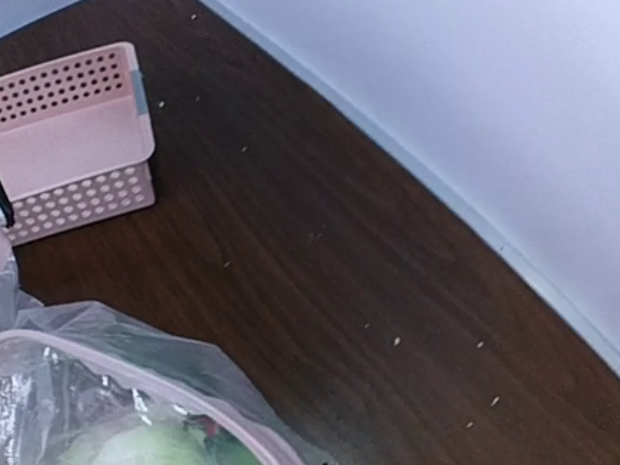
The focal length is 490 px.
Where along the depth axis is the spot at pixel (554,115), counting from the camera? 40.4 centimetres
camera to the spot at pixel (540,256) distance pls 49.5 centimetres
Work out whether the spot at pixel (206,178) or the spot at pixel (362,387) is the more distant one. The spot at pixel (206,178)
How far away does the spot at pixel (161,9) sit from the point where this was shot? 72.1 centimetres
How far would I have to move to get from the spot at pixel (540,256) to the spot at pixel (161,9) in a straight line? 67.7 centimetres
Please report the distance between the lens and the spot at pixel (564,309). 48.7 centimetres
Estimate the distance from the camera to the spot at pixel (501,348). 45.1 centimetres
